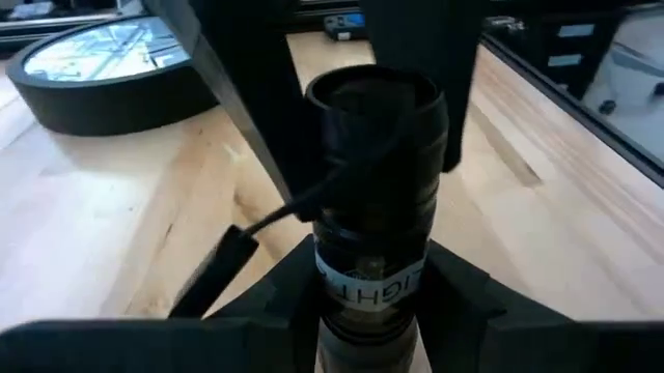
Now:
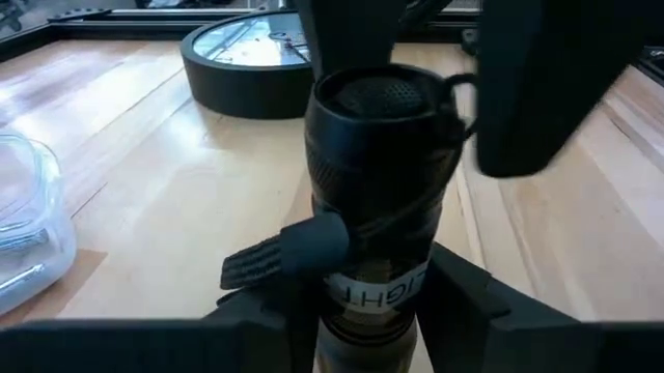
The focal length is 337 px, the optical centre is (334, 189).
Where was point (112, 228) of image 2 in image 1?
out of view
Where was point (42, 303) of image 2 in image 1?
out of view
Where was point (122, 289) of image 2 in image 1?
out of view
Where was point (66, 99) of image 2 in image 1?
out of view
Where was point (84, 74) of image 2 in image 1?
out of view
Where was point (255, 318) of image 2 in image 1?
on the gripper
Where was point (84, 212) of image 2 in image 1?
out of view
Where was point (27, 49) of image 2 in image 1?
out of view
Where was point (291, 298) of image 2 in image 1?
on the gripper
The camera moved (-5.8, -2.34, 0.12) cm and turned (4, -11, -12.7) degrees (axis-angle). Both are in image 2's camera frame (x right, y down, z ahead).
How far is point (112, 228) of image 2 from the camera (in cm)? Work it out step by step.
In image 1: out of view, so can't triangulate
Depth by eye: about 18.0 cm
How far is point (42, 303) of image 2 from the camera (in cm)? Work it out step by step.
In image 1: out of view, so can't triangulate
Depth by eye: about 14.5 cm
